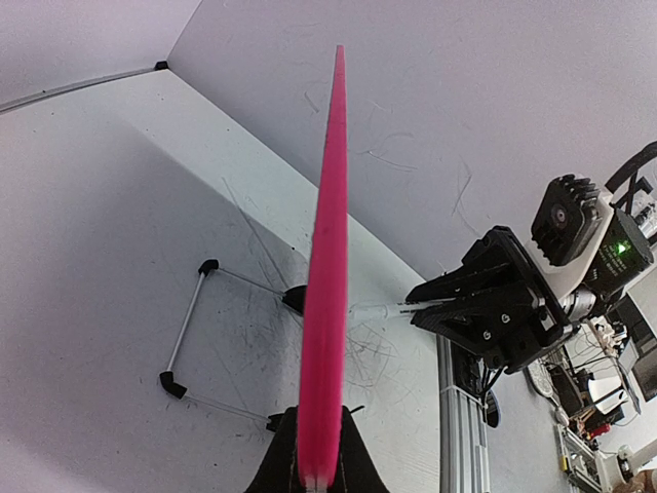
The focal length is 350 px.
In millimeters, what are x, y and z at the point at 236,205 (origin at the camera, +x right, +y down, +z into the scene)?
(-112, -46, 463)

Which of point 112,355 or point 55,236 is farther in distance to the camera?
point 55,236

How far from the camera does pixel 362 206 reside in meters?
0.691

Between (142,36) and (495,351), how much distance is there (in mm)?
672

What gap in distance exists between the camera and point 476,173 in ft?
2.000

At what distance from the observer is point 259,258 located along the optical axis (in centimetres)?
42.6

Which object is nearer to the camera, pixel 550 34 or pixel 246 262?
pixel 246 262

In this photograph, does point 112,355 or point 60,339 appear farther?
point 112,355

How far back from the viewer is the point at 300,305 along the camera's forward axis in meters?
0.408

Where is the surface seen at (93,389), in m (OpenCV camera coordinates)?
(-0.168, 0.111, 0.207)

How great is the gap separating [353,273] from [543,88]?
1.586 ft

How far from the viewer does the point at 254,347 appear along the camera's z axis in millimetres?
335

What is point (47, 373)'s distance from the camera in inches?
7.41

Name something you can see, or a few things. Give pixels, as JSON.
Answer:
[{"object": "wire stand", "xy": [186, 319]}]

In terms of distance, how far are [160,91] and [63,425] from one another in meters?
0.528

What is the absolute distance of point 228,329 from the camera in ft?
1.082

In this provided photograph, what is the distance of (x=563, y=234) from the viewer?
0.572 ft

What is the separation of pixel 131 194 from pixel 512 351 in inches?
15.63
